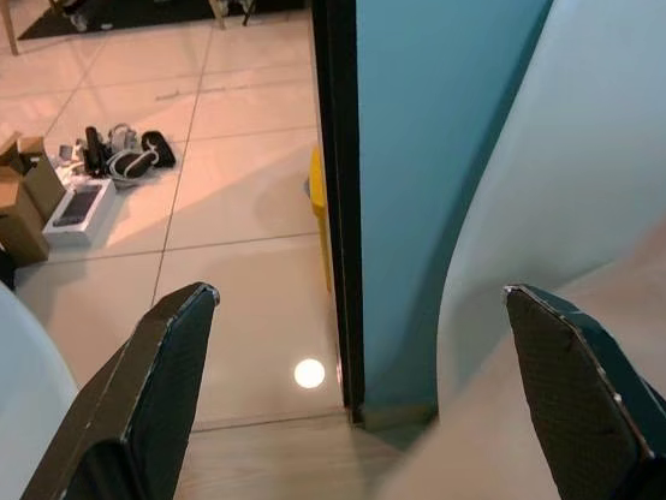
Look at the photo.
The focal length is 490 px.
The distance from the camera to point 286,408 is 93 centimeters.
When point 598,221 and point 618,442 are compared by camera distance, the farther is point 598,221.
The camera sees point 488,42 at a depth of 42 centimeters.
